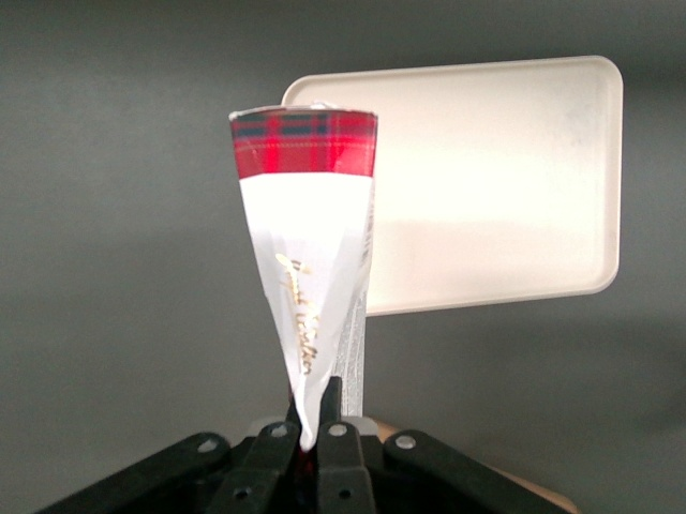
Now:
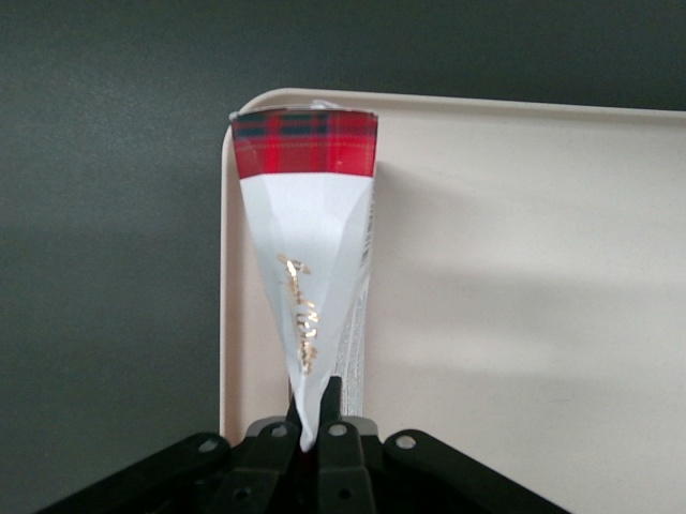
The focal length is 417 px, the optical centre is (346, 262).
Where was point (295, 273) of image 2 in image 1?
moved
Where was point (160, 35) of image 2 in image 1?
[240, 60]
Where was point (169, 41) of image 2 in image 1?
[244, 62]
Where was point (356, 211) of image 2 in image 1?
moved
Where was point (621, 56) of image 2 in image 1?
[463, 42]
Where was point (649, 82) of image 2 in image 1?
[478, 53]
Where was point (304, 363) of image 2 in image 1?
moved
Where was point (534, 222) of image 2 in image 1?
[433, 129]
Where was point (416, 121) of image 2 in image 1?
[368, 86]
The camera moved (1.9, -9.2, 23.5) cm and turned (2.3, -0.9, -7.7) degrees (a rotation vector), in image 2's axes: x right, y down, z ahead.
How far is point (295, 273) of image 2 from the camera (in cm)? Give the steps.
In image 1: it moved, so can't triangulate
Estimated depth: about 11.6 cm
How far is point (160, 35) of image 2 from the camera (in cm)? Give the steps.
In image 1: (240, 60)
Lens distortion: small
Without the rotation = (240, 60) rotated by (-2.3, 0.9, 7.7) degrees = (275, 69)
Disparity in x = 275 - 160 = 115 px
Pixels from centre = 275 - 346 = -71 px
Depth = (focal length * move right - pixels from centre * move ahead) / disparity = (417 * 1.9 - (-71) * 23.5) / 115 = (792.3 - (-1668.5)) / 115 = 2460.8 / 115 = 21.4 cm
